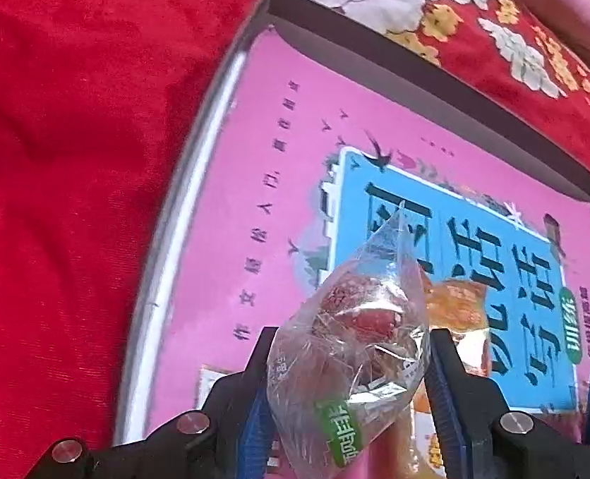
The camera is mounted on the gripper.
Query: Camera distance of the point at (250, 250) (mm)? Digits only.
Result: 163
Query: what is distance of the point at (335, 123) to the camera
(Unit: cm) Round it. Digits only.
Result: 21
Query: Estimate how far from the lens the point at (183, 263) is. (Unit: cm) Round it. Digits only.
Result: 15
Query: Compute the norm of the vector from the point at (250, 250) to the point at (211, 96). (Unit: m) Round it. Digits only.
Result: 0.06
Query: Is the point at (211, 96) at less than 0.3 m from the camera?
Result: Yep.
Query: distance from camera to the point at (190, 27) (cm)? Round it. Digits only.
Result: 19
